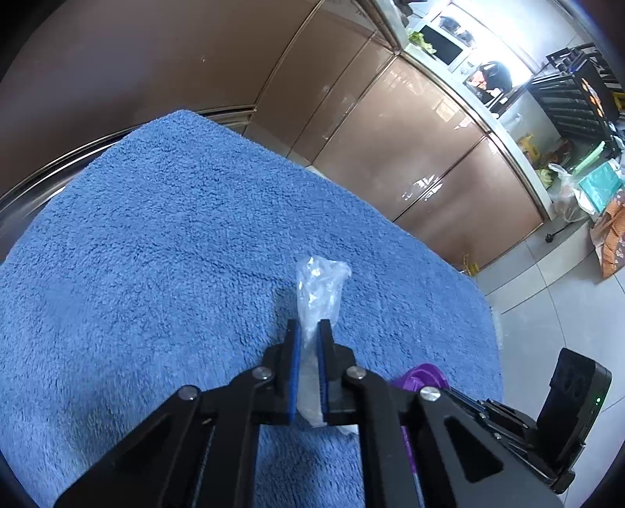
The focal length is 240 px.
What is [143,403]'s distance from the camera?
0.08 metres

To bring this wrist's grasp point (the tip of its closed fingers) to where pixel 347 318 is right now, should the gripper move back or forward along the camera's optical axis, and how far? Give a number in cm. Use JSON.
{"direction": "forward", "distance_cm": 4.2}

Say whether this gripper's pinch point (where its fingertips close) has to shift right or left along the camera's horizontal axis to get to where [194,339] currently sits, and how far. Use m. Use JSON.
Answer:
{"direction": "left", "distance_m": 0.061}

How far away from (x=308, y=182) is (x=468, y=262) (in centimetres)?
91.6

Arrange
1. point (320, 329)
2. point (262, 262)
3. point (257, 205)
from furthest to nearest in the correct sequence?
point (257, 205), point (262, 262), point (320, 329)

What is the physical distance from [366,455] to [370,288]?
16.5 cm

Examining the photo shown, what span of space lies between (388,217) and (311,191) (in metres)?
0.86

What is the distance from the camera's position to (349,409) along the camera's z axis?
2.64 inches

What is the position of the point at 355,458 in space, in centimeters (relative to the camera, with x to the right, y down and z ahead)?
(2.9, 12.6, 11.5)

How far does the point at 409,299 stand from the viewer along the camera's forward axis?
0.742ft

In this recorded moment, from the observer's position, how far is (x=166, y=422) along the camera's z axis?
0.169ft

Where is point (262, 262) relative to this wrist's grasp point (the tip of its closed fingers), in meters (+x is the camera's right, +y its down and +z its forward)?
(-0.032, -0.035, 0.030)

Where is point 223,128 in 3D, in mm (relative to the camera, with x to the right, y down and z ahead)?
(-92, -145, 216)

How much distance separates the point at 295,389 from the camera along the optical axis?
0.250ft

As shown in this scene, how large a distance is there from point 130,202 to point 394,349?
0.758 ft

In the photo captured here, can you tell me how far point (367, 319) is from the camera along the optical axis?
184 millimetres

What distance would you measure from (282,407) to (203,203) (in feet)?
0.48

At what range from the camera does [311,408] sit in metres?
0.11

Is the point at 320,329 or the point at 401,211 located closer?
the point at 320,329

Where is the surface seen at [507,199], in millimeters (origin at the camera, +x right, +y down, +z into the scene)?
(792, -256, 693)

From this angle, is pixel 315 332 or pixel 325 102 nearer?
pixel 315 332

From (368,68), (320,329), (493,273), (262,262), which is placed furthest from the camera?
(493,273)

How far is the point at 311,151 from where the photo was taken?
894 mm

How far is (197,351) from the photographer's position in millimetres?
109

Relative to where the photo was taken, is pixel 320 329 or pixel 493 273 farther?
pixel 493 273

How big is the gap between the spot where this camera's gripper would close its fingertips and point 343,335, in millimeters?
43

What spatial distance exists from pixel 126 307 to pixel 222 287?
2.34 inches
